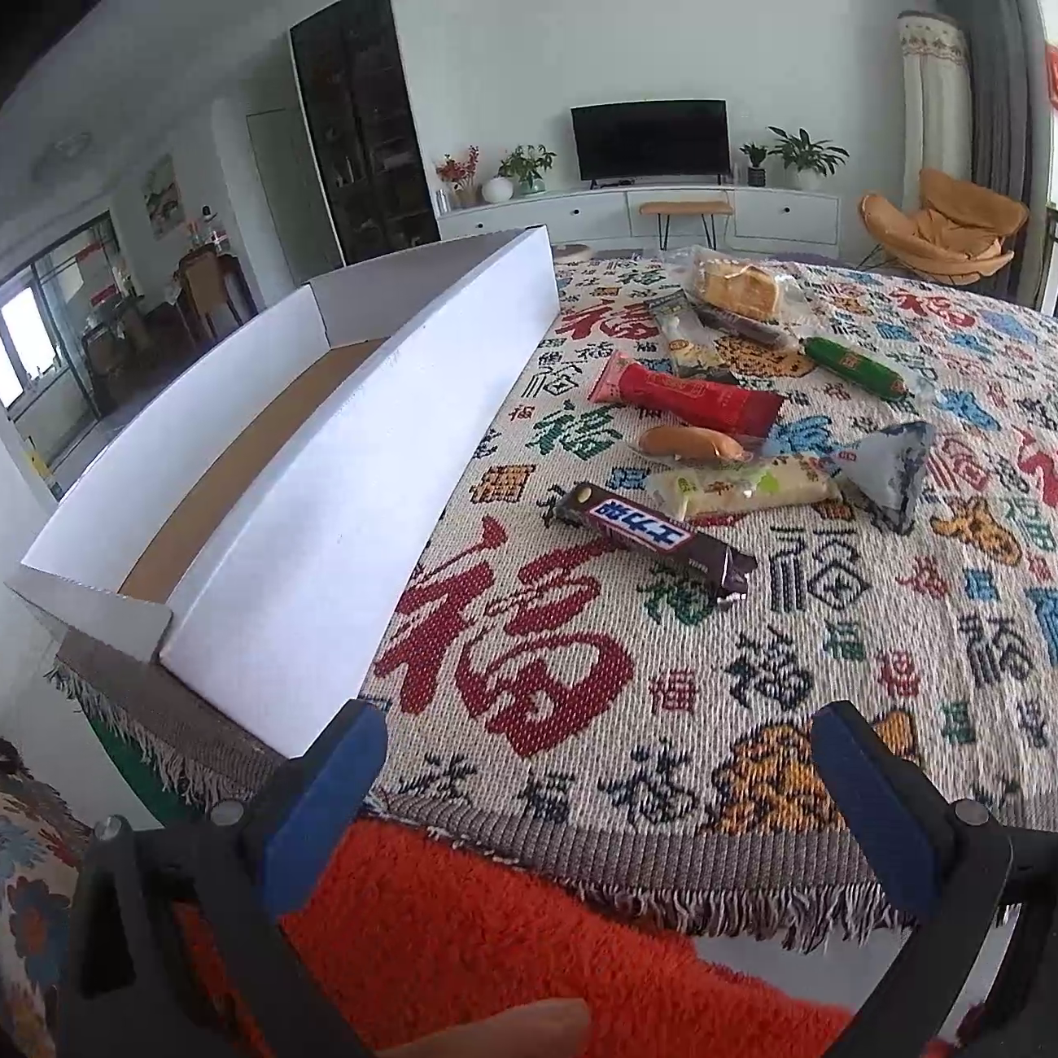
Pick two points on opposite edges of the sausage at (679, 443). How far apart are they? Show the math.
Actual span ≈ 6.4 cm
Edge pixels: (639, 438), (750, 454)
Span in pixels = √((750 − 639)² + (454 − 438)²) = 112 px
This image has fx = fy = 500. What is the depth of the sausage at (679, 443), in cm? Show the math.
Distance = focal length × actual span / span in pixels = 500 × 6.4 / 112 = 28.6 cm
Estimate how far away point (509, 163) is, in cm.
224.0
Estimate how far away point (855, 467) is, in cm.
23.3
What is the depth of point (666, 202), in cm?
217.2
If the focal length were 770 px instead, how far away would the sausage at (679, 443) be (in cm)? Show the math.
Distance = focal length × actual span / span in pixels = 770 × 6.4 / 112 = 44.0 cm
